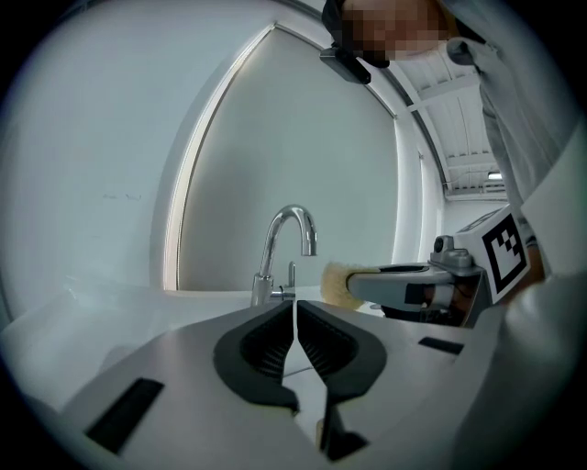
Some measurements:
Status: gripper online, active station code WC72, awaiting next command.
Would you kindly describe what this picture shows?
A wide-angle view past a gripper's dark jaws shows a curved chrome tap in front of a pale panel, with a person at the right and a device holding a yellowish sponge-like item.
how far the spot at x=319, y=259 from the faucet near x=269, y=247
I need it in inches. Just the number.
15.9
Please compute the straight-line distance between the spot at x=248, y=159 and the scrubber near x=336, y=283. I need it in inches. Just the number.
19.5
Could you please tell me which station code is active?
WC72
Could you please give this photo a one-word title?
Washroom
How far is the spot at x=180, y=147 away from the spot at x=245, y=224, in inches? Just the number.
12.2
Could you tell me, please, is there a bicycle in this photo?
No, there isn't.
